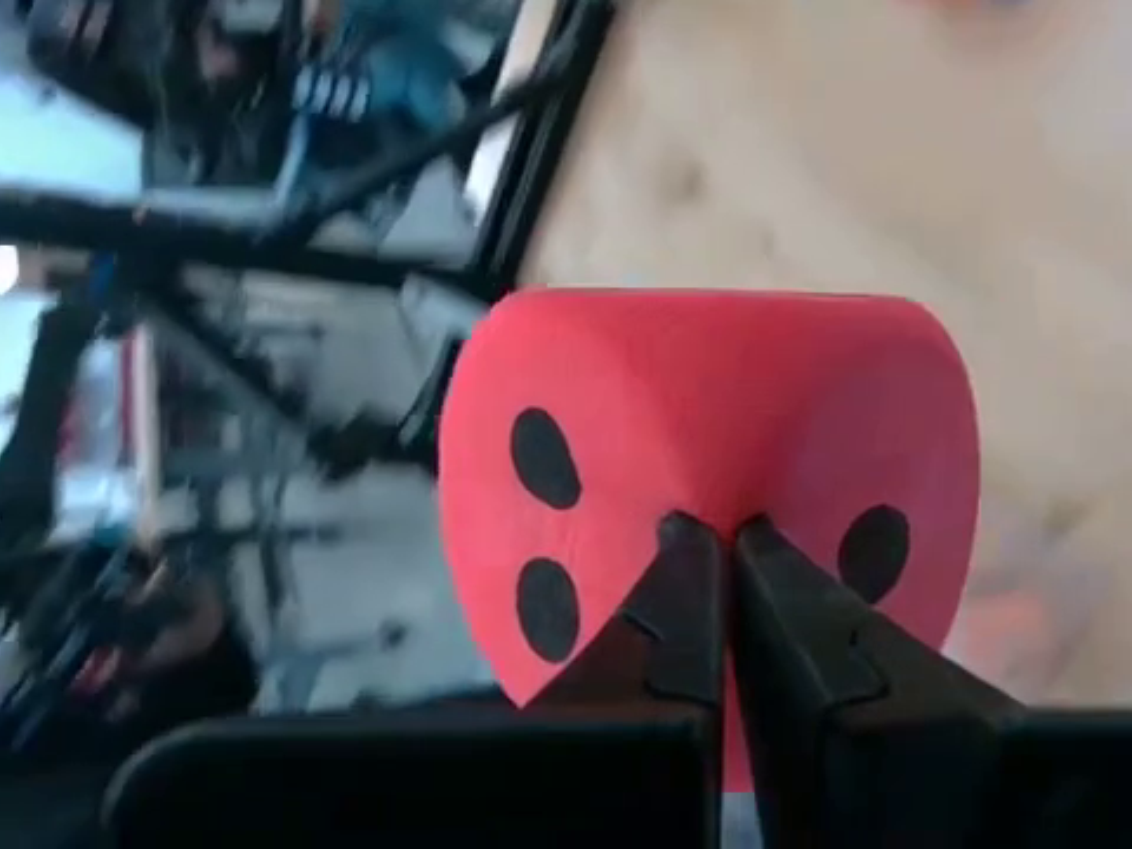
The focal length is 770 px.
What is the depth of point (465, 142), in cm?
67.0
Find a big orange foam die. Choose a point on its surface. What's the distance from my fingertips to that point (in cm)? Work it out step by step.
Where the fingertips would meet: pixel (731, 551), depth ≈ 10.9 cm
Big orange foam die: pixel (732, 409), depth ≈ 11.1 cm
Forward = object depth - fingertip depth = 11.1 - 10.9 = 0.2 cm
Right of the fingertips ≈ 0.0 cm
Down from the fingertips ≈ -2.0 cm
Straight-line distance = √(forward² + right² + down²) = √(0.2² + 0.0² + (-2.0)²) = 2.0 cm
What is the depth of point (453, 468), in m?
0.149
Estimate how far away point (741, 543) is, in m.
0.095
